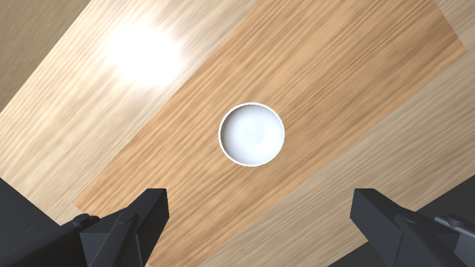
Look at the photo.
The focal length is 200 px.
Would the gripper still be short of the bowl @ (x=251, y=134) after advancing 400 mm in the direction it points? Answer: No
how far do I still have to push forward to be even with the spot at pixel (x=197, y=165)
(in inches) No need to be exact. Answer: 10 in
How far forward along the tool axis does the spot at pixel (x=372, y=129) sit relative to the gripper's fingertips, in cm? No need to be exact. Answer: 24 cm
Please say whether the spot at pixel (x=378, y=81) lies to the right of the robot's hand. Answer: Yes
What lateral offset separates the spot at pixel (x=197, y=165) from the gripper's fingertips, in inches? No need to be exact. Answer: Left: 3 in
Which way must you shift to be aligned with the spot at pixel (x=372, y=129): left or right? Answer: Right
